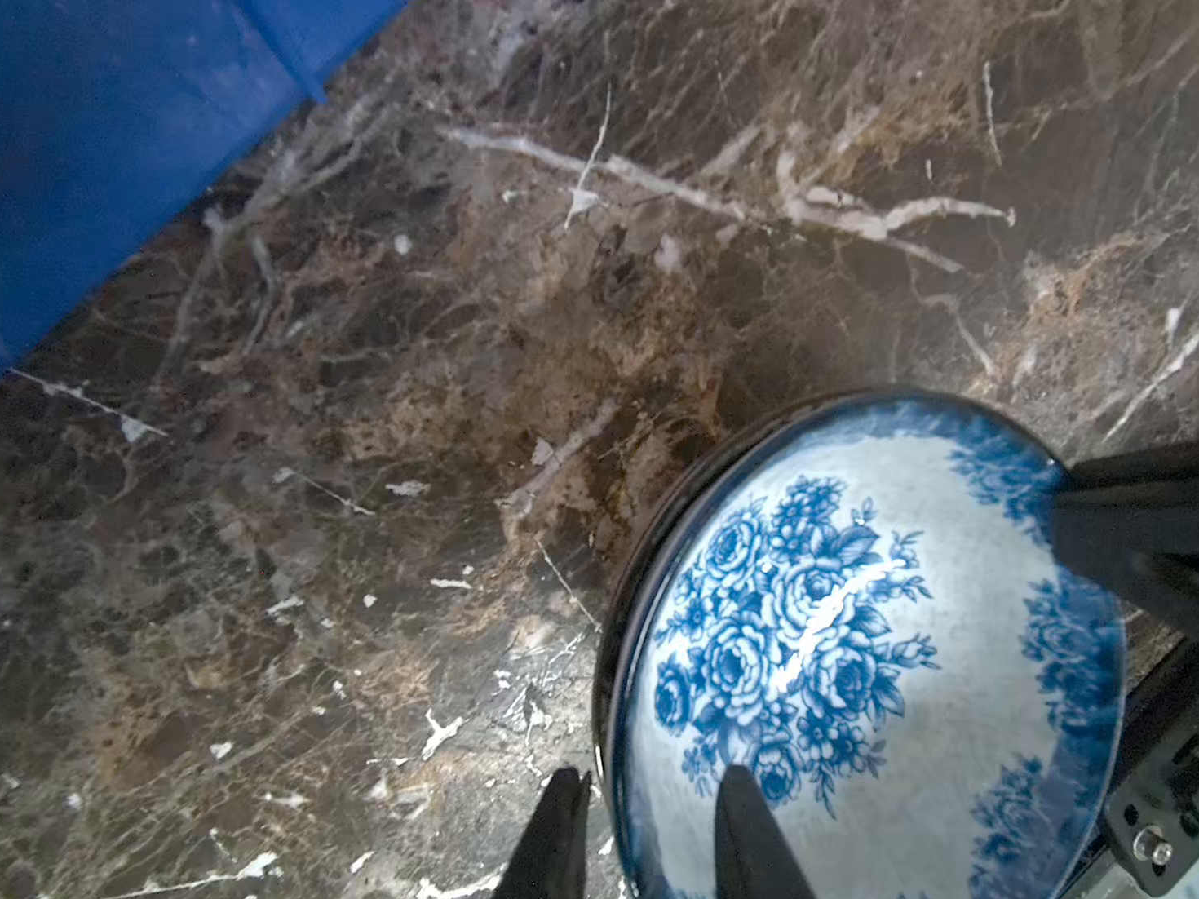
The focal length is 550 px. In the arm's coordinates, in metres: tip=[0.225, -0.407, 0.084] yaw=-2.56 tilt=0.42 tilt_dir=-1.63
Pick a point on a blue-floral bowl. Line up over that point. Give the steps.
Blue-floral bowl: at (854, 634)
Spot straight below the gripper: (641, 800)
Gap right in the picture ≈ 0.069 m
Gap up in the picture ≈ 0.007 m
Picture right, in the arm's axes = (cos(yaw), sin(yaw)) = (cos(-2.56), sin(-2.56)) = (-0.836, -0.549)
Picture up, in the arm's axes = (-sin(yaw), cos(yaw)) = (0.549, -0.836)
Move = gap right × picture right + gap up × picture up = 0.069 × (-0.836, -0.549) + 0.007 × (0.549, -0.836) = (-0.054, -0.044) m
New position = tip + move = (0.225, -0.407) + (-0.054, -0.044) = (0.171, -0.451) m
Length of the move = √((-0.054)² + (-0.044)²) = 0.070 m
Lined up before the move (within 0.02 m)? 0.070 ≥ 0.02, so no
